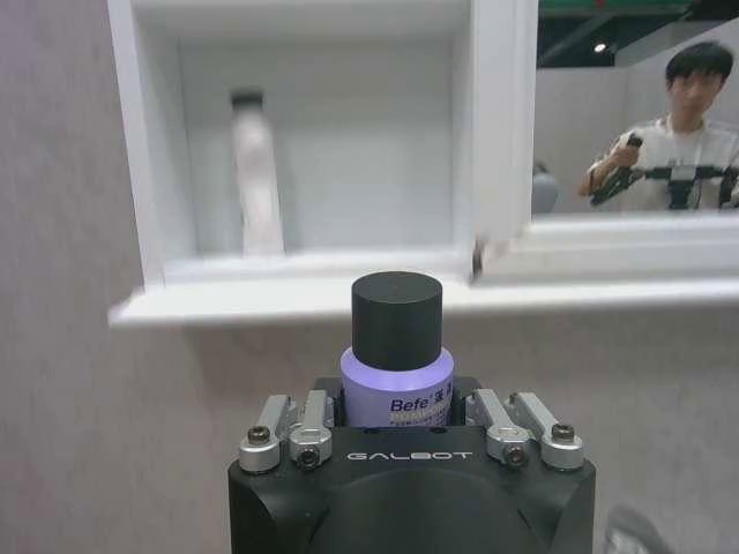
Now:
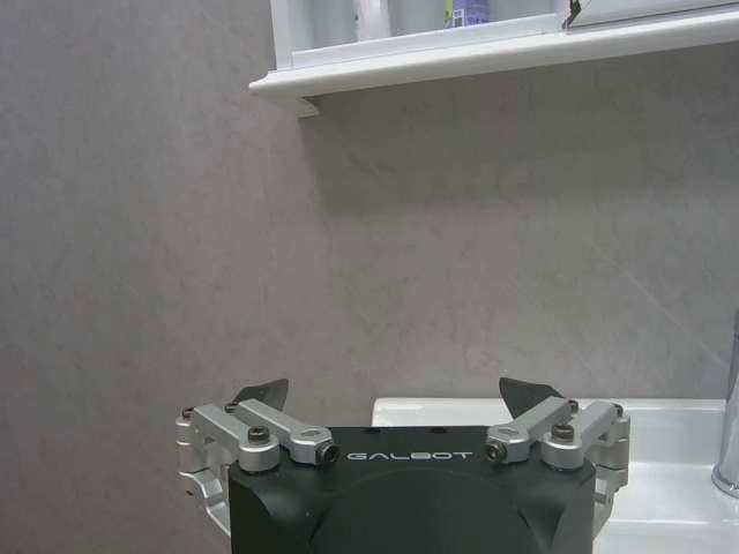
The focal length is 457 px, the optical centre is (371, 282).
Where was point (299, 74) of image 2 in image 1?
[170, 302]
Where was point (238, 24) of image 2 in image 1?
[95, 177]
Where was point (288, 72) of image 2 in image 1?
[156, 298]
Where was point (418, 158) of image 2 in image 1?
[312, 342]
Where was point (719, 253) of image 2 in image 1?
[594, 437]
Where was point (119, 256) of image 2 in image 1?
out of view
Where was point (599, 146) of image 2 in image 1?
[494, 339]
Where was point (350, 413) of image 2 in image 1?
out of view
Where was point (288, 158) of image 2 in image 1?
[162, 332]
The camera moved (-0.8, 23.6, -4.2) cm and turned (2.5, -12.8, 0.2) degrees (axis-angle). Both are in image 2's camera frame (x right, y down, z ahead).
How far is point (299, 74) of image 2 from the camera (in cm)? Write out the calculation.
Same point in image 1: (170, 302)
Lens distortion: small
Corrected for the turn = (170, 302) rotated by (-2.5, 12.8, -0.2) degrees = (282, 321)
Disparity in y = 321 - 74 = 247 px
Pixels from centre = 321 - 282 = 39 px
Depth = (focal length × move down - pixels from centre × move ahead) / disparity = (457 × 23.6 - 39 × (-4.2)) / 247 = (10785.2 - (-163.8)) / 247 = 10949 / 247 = 44.3 cm
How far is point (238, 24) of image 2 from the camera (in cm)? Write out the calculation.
Same point in image 1: (95, 177)
Lens distortion: small
Corrected for the turn = (95, 177) rotated by (-2.5, 12.8, -0.2) degrees = (221, 208)
Disparity in y = 208 - 24 = 184 px
Pixels from centre = 208 - 282 = -74 px
Depth = (focal length × move down - pixels from centre × move ahead) / disparity = (457 × 23.6 - (-74) × (-4.2)) / 184 = (10785.2 - 310.8) / 184 = 10474.4 / 184 = 56.9 cm
